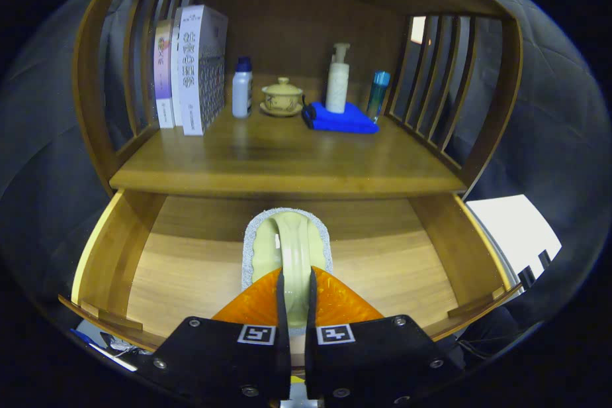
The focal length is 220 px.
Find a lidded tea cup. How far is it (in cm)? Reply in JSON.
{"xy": [282, 97], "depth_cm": 37.8}
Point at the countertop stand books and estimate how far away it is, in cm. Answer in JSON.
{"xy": [191, 71], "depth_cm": 24.8}
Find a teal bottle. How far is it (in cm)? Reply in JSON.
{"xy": [376, 93], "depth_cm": 41.0}
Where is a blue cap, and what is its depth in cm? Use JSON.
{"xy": [244, 65], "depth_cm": 32.6}
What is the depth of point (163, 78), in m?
0.273
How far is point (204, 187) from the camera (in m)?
0.229
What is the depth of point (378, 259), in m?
0.288
